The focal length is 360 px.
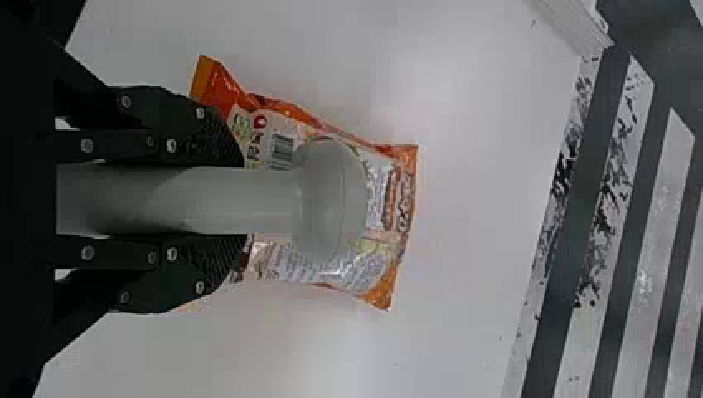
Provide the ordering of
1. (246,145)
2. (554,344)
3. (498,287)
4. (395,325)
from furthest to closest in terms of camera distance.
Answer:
1. (554,344)
2. (498,287)
3. (395,325)
4. (246,145)

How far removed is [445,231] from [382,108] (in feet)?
0.563

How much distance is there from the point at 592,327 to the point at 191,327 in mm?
2576

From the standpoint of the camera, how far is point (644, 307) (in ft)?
8.512

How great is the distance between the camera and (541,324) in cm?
190.2

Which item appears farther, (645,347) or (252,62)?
(645,347)

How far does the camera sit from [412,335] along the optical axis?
1.404ft

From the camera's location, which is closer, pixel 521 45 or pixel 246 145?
pixel 246 145

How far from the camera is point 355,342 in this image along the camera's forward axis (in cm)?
38.7

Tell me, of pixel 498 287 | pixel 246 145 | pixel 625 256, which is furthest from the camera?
pixel 625 256

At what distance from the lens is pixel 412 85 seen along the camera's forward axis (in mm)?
412

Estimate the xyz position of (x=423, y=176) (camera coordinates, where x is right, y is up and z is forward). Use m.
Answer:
(0.079, 0.025, 0.427)

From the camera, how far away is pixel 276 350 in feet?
1.116

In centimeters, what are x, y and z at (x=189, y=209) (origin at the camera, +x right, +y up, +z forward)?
(-8.4, -0.6, 18.1)

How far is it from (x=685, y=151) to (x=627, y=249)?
115.4 cm

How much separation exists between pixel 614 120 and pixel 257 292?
2.581 metres

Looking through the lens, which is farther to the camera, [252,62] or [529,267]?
[529,267]

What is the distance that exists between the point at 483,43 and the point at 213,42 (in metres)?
0.342

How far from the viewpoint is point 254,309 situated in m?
0.327

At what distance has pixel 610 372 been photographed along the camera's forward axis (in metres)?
2.371

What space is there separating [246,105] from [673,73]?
349.5 cm

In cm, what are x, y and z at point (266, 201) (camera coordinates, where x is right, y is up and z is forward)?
(-4.9, -0.2, 19.3)

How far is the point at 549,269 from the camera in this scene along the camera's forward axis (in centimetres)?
191.8
